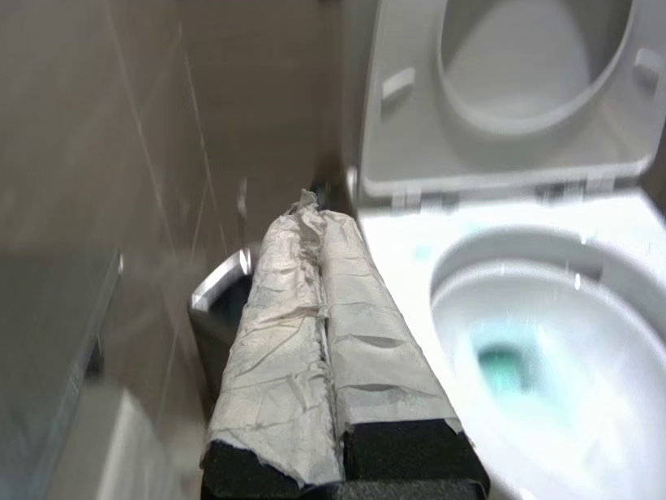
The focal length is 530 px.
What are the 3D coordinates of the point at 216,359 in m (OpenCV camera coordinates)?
(-0.185, 0.173, 0.810)

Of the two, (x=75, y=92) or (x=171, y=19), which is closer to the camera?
(x=75, y=92)

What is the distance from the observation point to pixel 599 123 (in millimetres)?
733

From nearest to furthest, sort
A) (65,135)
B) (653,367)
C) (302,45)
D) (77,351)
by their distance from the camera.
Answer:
1. (77,351)
2. (65,135)
3. (653,367)
4. (302,45)

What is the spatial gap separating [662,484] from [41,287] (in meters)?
0.617

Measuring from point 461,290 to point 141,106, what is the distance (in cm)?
50.7

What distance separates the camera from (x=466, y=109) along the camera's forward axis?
71.2 cm

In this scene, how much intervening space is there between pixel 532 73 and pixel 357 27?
232 mm

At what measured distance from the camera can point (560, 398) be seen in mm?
736

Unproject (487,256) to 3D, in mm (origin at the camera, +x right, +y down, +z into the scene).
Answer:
(213, 10, 774)

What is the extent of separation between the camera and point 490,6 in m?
0.682

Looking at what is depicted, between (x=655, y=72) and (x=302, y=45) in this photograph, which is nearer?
(x=655, y=72)

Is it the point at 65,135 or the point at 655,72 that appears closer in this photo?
the point at 65,135

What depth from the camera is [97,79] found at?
52.5cm

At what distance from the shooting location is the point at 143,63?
2.230 feet

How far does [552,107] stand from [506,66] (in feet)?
0.271

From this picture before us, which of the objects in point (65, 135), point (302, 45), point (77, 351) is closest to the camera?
point (77, 351)

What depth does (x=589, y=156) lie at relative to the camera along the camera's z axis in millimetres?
758

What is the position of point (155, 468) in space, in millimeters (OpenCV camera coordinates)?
(-131, 161, 370)

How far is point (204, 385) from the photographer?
92.5cm

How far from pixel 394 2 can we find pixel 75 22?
1.158ft

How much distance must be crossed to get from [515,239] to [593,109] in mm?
189

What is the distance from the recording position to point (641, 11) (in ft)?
2.177
